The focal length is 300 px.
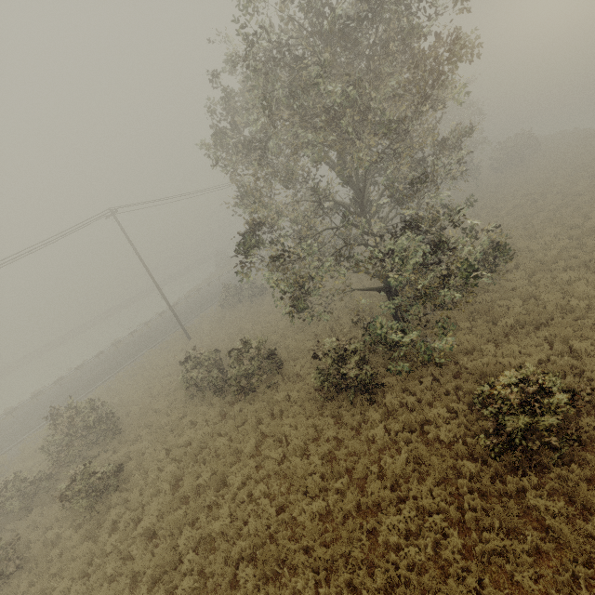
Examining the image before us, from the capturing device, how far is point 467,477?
26.1ft

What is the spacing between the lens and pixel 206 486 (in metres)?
11.6

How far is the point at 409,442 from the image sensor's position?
32.3 feet

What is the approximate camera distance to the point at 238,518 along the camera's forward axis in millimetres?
9664

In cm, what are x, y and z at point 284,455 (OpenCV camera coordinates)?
(-52, 607, 1147)

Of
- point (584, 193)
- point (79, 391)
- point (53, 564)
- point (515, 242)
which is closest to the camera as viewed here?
point (53, 564)

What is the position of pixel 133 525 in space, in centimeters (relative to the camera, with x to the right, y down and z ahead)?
(-608, 845, 1102)

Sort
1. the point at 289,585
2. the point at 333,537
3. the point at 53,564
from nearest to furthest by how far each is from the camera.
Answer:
1. the point at 289,585
2. the point at 333,537
3. the point at 53,564

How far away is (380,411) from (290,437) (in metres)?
3.63

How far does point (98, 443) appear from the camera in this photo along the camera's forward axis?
16016 millimetres

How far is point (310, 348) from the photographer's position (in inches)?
678

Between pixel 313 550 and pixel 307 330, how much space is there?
11763mm

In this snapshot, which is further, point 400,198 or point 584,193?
point 584,193

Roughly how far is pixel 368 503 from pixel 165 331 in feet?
93.8

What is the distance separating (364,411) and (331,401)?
164 centimetres

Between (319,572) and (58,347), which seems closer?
(319,572)

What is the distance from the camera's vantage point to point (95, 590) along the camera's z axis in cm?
944

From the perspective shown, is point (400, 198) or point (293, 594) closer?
point (293, 594)

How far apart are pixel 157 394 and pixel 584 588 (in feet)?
67.3

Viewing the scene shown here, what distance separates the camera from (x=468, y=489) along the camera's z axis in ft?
26.1
